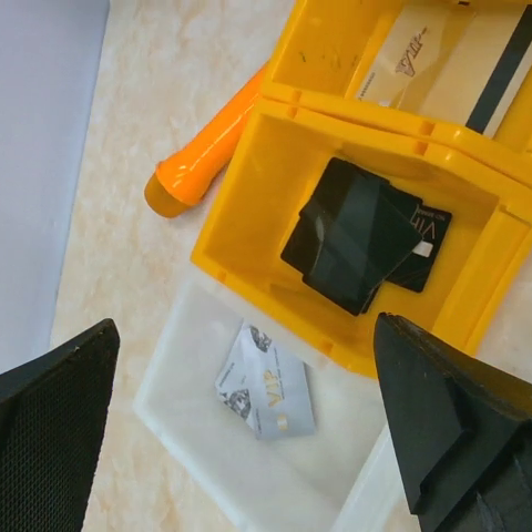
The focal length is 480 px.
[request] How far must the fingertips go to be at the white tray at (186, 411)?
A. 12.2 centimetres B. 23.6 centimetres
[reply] B
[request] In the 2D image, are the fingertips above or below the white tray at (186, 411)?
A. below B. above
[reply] B
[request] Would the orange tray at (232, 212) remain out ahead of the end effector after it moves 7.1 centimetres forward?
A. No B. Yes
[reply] B
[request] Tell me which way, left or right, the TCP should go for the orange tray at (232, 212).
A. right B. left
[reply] B
